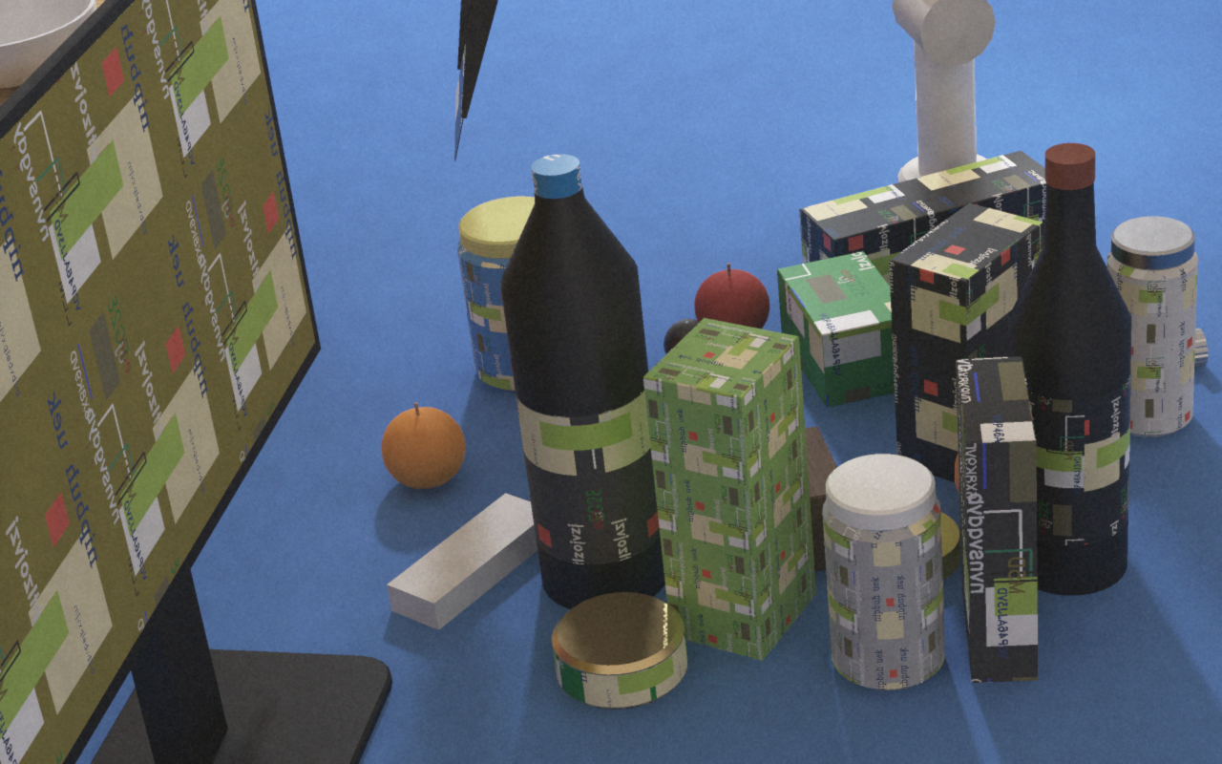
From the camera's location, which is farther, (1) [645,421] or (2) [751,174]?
(2) [751,174]

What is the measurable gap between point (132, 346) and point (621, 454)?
1.134ft

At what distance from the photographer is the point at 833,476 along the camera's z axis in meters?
1.415

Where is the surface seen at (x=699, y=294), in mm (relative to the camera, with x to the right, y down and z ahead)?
(70, -69, 1827)

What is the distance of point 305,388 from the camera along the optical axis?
1.849m

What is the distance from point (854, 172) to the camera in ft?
6.841

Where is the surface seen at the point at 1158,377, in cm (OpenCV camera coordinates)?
(38.6, -0.3, 163.3)

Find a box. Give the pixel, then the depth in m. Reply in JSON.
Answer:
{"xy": [840, 326], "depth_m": 1.720}

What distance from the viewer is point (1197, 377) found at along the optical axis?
5.673ft

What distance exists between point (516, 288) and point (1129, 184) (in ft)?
2.522

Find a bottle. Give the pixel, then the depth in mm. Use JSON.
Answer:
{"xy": [581, 394], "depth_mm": 1462}

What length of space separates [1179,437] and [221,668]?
695mm

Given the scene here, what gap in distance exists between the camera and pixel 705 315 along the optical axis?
5.970 ft

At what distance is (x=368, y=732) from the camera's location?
4.772ft

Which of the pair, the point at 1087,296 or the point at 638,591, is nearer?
the point at 1087,296

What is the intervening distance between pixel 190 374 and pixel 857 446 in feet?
1.771

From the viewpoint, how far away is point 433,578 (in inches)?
61.61

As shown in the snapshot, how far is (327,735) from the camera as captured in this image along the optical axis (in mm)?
1450

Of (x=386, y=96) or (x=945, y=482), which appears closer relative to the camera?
(x=945, y=482)
